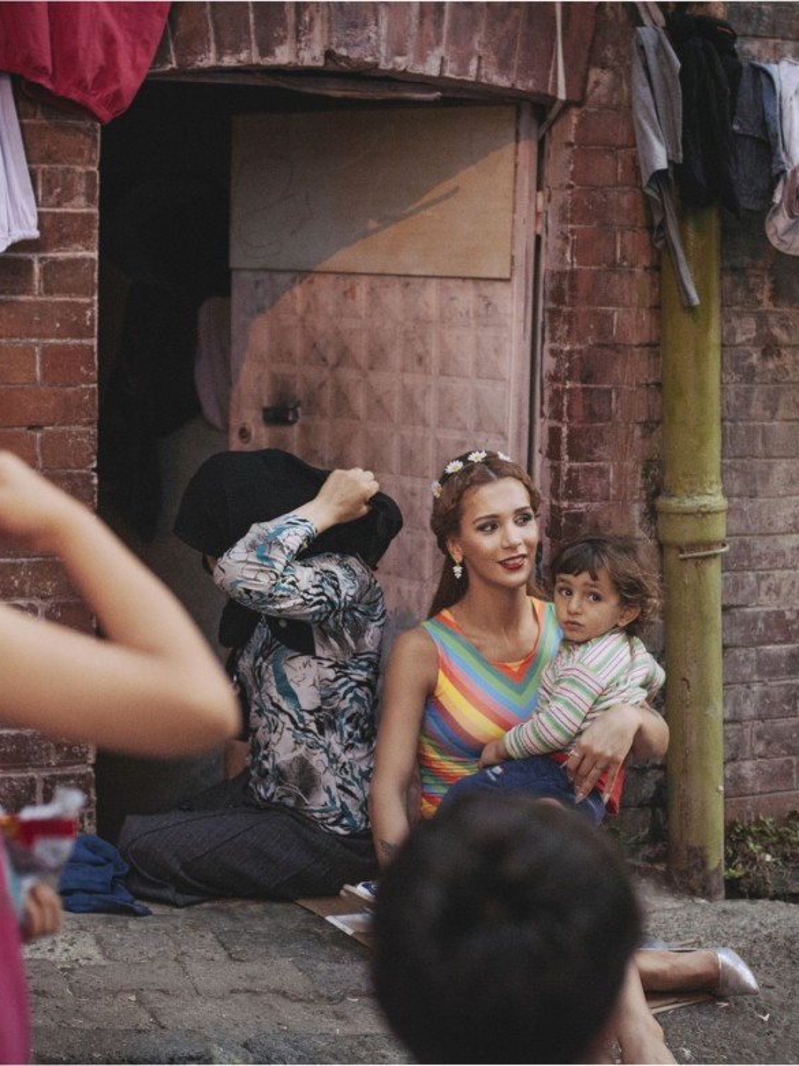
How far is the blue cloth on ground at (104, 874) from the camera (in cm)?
460.5
